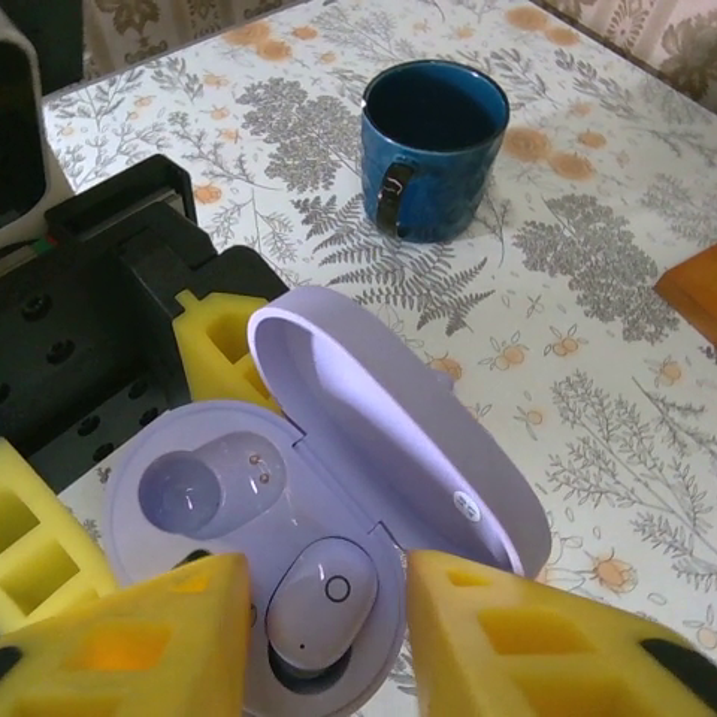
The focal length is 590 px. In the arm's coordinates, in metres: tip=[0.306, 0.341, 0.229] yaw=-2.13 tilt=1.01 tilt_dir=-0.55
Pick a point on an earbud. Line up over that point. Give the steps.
Earbud: pixel (321, 604)
Going straight down, the gripper lands at: (328, 585)
Offset right in the picture ≈ -0.001 m
Offset up in the picture ≈ -0.002 m
Picture right, in the arm's axes = (cos(yaw), sin(yaw)) = (cos(-2.13), sin(-2.13)) = (-0.531, -0.848)
Picture up, in the arm's axes = (-sin(yaw), cos(yaw)) = (0.848, -0.531)
Move = offset right × picture right + offset up × picture up = -0.001 × (-0.531, -0.848) + (-0.002) × (0.848, -0.531) = (-0.001, 0.002) m
New position = tip + move = (0.306, 0.341) + (-0.001, 0.002) = (0.305, 0.343) m
Distance to move = √((-0.001)² + 0.002²) = 0.002 m
Lined up before the move (within 0.02 m)? 0.002 < 0.02, so yes
